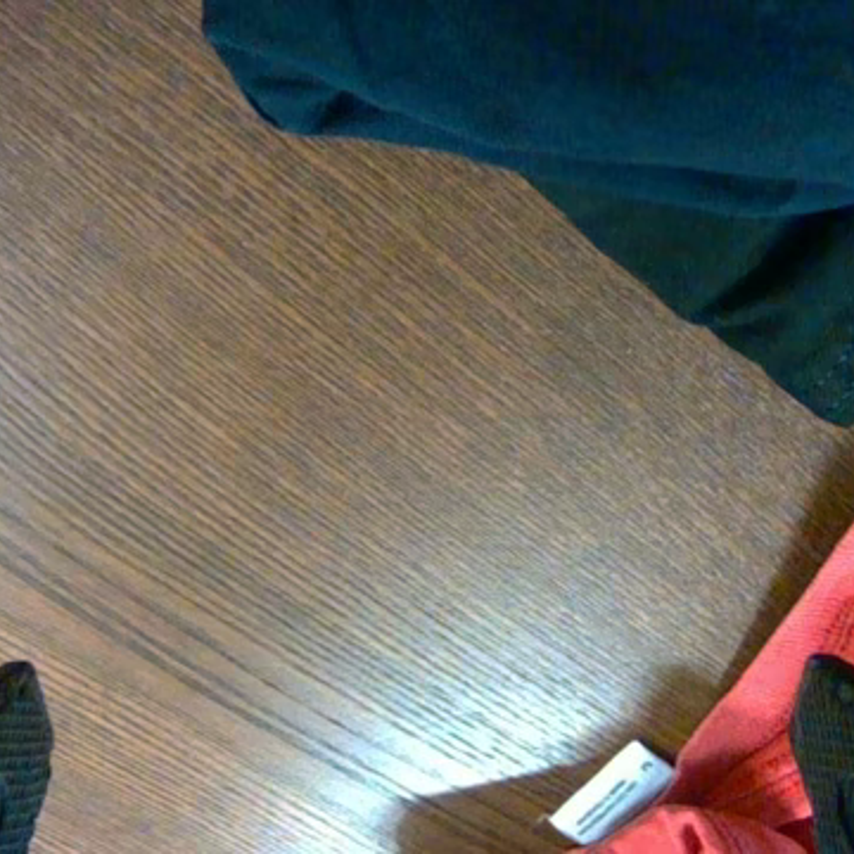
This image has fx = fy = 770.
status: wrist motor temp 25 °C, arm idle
From the fingertips, how far forward (along the gripper axis) is the small white label at (x=627, y=791)?
Answer:
7.2 cm
gripper has to go right for the small white label at (x=627, y=791)?
Answer:
Yes
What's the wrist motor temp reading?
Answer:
The wrist motor temp is 25 °C.
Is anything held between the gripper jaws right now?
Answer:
No, the jaws are open with nothing gripped between them.
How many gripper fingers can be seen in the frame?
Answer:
Two gripper fingers are visible.
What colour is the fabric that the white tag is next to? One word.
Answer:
Red
How far is the dark garment at (x=734, y=143) from the fingertips, broken down into sideways, up-down and forward-back?
Answer:
Right by 4.2 cm, then up by 6.1 cm, then forward by 3.9 cm
